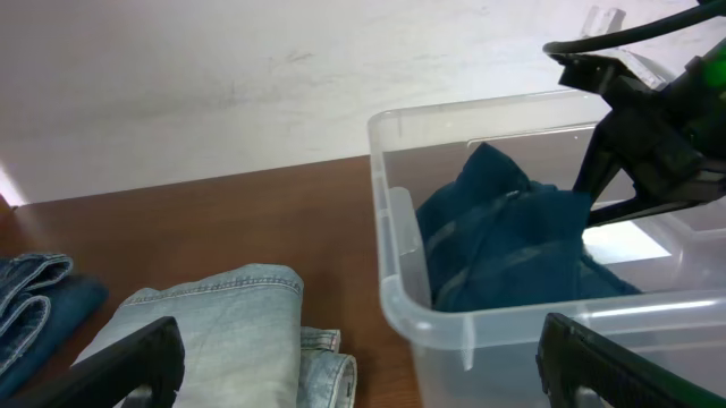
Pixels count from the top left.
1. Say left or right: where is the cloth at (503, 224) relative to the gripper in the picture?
right
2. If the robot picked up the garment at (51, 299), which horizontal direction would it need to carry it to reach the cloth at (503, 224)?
right
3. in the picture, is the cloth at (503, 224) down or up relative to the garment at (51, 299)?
up
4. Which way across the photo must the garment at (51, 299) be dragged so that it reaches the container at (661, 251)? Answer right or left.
right
